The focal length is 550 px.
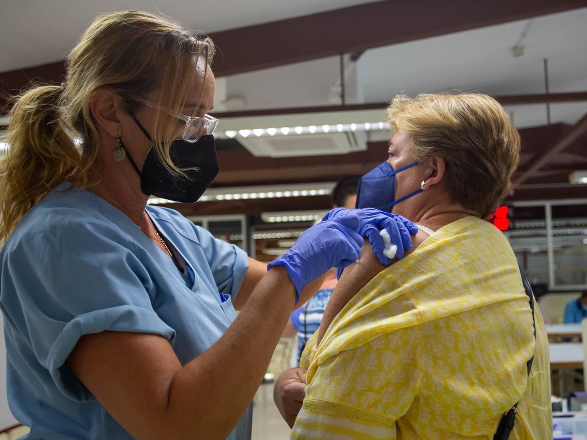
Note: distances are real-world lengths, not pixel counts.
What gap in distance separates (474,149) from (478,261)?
0.31 metres

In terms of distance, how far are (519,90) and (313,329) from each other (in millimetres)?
5689

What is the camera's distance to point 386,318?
1254 millimetres

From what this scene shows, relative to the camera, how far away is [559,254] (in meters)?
12.3

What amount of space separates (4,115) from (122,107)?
6.93 feet

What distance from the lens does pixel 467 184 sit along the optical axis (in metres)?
1.47

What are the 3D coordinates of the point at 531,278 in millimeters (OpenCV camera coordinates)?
(5342, 1323, 12192)

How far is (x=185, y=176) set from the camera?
1.48 meters

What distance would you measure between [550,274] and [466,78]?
6.91m

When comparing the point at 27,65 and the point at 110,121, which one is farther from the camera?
the point at 27,65

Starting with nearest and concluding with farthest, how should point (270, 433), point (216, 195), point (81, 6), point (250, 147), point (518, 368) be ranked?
1. point (518, 368)
2. point (81, 6)
3. point (250, 147)
4. point (270, 433)
5. point (216, 195)

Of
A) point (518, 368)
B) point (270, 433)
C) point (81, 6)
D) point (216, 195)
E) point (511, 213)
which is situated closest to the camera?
point (518, 368)

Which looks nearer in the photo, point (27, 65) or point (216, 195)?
point (27, 65)

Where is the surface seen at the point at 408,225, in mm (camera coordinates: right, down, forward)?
(295, 14, 1393)

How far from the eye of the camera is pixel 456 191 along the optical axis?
1478 millimetres

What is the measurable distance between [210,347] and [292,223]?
38.4 ft

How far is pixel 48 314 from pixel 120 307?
6.1 inches

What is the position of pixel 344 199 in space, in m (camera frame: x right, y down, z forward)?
(0.34, -0.14, 3.65)

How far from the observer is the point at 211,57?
1.46 metres

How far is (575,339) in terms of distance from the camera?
735 cm

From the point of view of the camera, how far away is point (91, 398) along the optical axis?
1.17m

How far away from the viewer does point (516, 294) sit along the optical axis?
1.36 meters

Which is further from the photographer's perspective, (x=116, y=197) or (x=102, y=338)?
(x=116, y=197)
